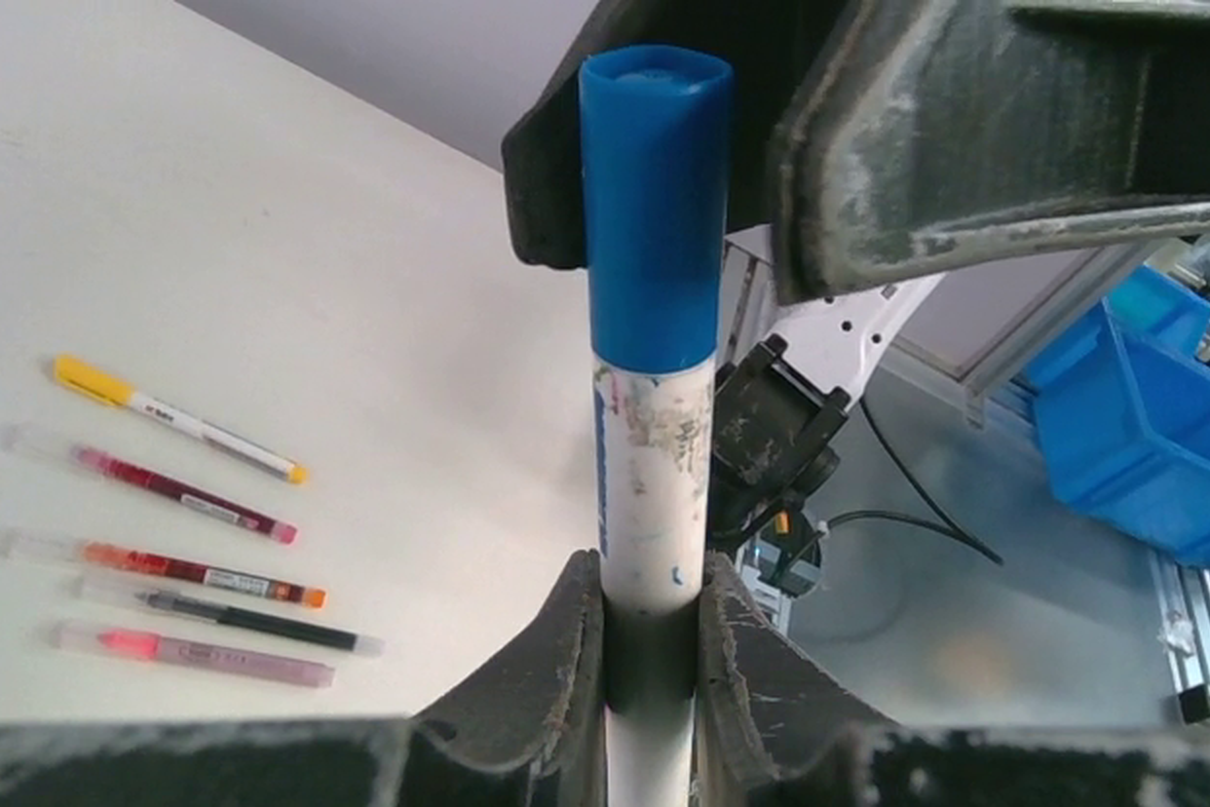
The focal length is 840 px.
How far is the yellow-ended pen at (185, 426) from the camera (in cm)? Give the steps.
Physical size ≈ 14.2 cm
Opposite edges: (55, 364), (301, 481)
Size in the image = √((301 - 55)² + (481 - 364)²) = 272 px
Depth = focal length · physical size / size in the image = 840 · 14.2 / 272 = 43.9 cm
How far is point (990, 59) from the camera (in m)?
0.079
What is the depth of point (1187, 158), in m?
0.108
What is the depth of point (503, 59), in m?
0.704
